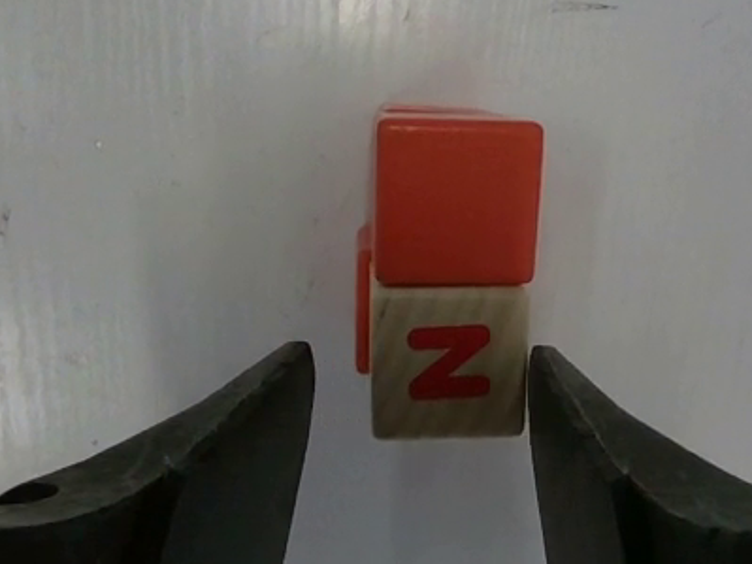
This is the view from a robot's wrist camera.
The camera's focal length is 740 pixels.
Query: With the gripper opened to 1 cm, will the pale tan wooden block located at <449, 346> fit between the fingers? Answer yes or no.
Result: No.
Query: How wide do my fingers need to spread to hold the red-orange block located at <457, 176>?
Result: 2.9 cm.
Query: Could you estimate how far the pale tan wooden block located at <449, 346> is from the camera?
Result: 13.7 cm.
